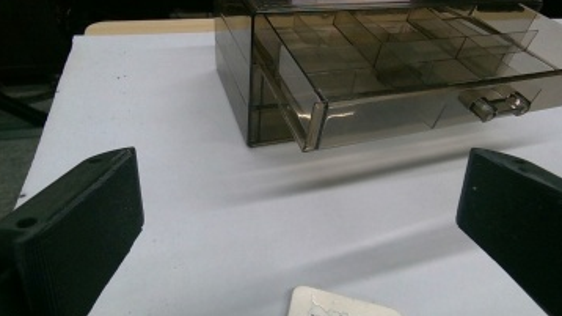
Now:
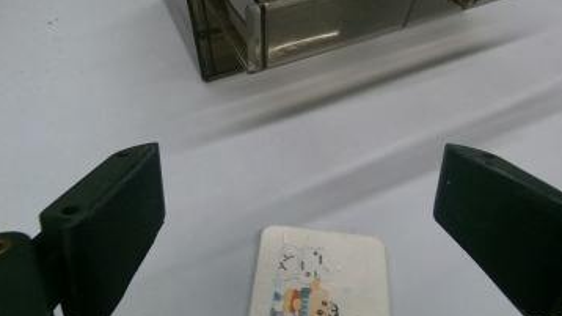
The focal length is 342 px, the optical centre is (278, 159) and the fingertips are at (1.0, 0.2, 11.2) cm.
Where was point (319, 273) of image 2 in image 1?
out of view
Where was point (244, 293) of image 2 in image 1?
out of view
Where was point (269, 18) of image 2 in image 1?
[329, 114]
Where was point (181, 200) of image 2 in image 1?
[220, 251]
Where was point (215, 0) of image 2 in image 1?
[277, 86]
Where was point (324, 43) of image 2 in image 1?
[367, 134]
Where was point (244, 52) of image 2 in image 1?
[300, 134]
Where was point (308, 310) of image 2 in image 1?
out of view
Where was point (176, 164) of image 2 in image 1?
[218, 217]
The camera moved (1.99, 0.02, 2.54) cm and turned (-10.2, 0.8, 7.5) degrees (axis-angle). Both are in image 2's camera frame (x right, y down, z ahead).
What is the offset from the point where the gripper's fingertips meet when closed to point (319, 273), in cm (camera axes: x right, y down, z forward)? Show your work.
In image 1: out of view, so can't triangulate
Depth by eye ≈ 15.7 cm
Right of the camera = (x − centre x) × depth / focal length = (319 − 278) × 15.7 / 342 = 1.9 cm
Down from the camera = (y − centre y) × depth / focal length = (273 − 159) × 15.7 / 342 = 5.2 cm
From the fingertips = (right, down, depth) − fingertips = (1.9, 5.2, 15.7) − (1.0, 0.2, 11.2) = (0.9, 5.0, 4.5) cm
Would the fingertips close on that exact spot? no
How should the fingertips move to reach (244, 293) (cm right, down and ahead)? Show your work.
In image 1: out of view, so can't triangulate
Depth by eye ≈ 15.2 cm
Right of the camera = (x − centre x) × depth / focal length = (244 − 278) × 15.2 / 342 = -1.5 cm
Down from the camera = (y − centre y) × depth / focal length = (293 − 159) × 15.2 / 342 = 6.0 cm
From the fingertips = (right, down, depth) − fingertips = (-1.5, 6.0, 15.2) − (1.0, 0.2, 11.2) = (-2.5, 5.8, 4.0) cm
Would the fingertips close on that exact spot? no
